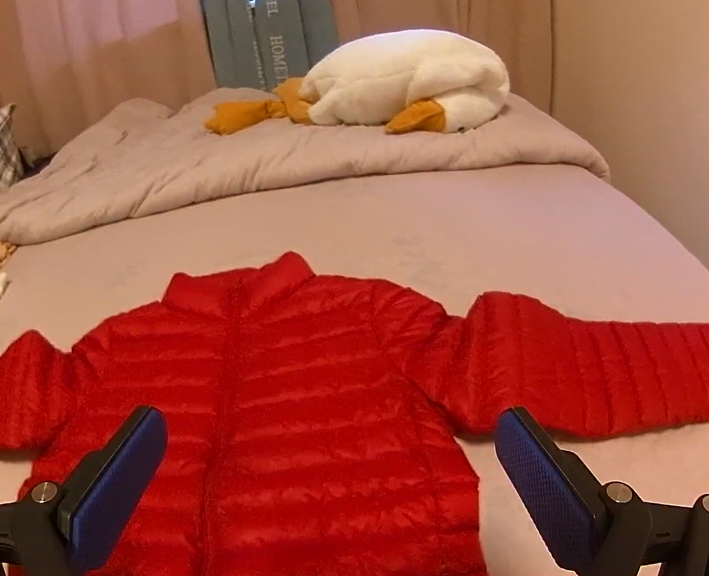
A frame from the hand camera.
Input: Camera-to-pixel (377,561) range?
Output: 20.9 centimeters
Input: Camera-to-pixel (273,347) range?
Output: 38.0 centimeters
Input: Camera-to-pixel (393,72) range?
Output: 71.5 centimeters
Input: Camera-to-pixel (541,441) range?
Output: 8.8 centimeters
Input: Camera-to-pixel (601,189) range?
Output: 61.8 centimeters
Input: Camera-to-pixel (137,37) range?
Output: 103.5 centimeters
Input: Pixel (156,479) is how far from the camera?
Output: 25.9 centimeters
